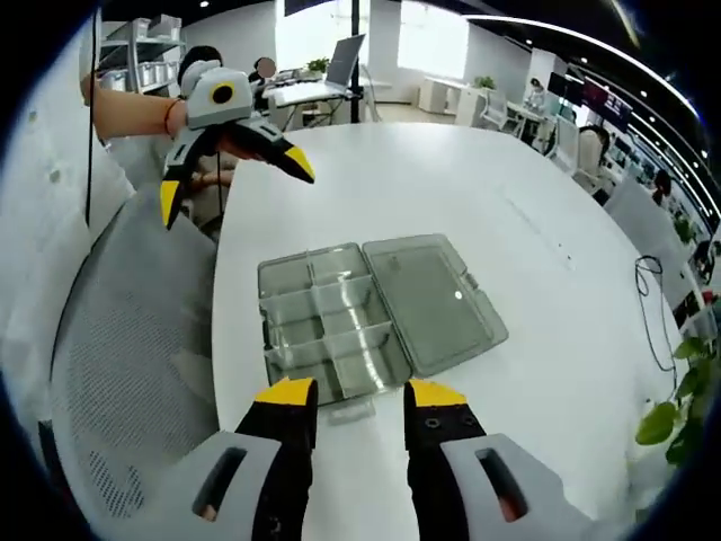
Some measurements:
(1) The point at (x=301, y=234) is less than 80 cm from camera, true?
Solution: Yes.
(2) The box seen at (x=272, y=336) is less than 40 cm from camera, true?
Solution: Yes.
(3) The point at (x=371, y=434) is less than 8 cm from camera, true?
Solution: No.
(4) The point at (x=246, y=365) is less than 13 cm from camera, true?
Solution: No.
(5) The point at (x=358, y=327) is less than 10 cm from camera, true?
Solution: No.
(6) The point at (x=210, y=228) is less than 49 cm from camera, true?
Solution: No.
